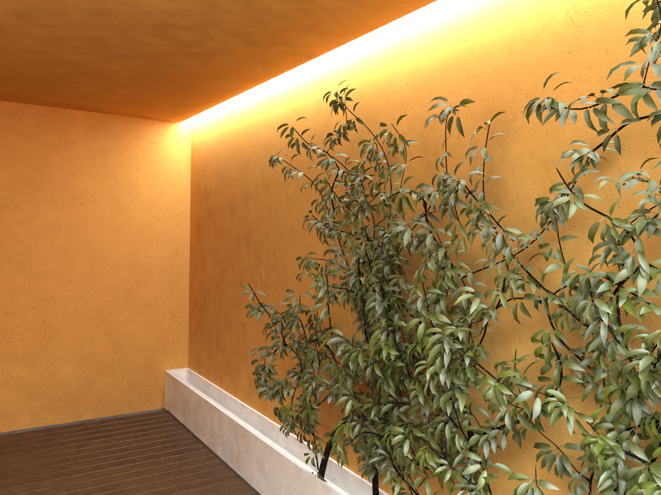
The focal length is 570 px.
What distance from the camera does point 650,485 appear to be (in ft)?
5.26

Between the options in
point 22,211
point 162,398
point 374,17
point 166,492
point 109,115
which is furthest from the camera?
point 162,398

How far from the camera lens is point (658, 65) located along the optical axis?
1651 mm

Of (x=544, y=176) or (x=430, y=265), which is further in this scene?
(x=544, y=176)

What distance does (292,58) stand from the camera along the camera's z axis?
12.2 ft

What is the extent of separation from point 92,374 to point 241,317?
1799 mm

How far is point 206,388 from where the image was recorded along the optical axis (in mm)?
5621

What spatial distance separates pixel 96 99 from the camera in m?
4.99

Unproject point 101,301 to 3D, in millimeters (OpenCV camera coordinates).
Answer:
(-2253, 537, 5637)

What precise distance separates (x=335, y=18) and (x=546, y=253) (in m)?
1.67

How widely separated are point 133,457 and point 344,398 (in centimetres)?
273

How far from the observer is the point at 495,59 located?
8.53 ft

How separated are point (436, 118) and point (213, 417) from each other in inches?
127

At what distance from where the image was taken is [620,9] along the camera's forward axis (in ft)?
6.91

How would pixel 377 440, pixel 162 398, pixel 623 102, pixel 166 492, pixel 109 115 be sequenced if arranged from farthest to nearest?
pixel 162 398, pixel 109 115, pixel 166 492, pixel 377 440, pixel 623 102

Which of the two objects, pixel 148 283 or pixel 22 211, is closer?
pixel 22 211

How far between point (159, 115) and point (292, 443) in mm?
3418

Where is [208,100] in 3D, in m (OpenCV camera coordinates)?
(-1.05, -1.27, 4.93)

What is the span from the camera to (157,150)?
5879mm

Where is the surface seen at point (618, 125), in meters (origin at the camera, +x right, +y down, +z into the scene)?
(1.06, -0.45, 2.11)

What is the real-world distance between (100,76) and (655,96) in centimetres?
368

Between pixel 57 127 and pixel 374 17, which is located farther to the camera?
pixel 57 127

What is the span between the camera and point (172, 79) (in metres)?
4.28
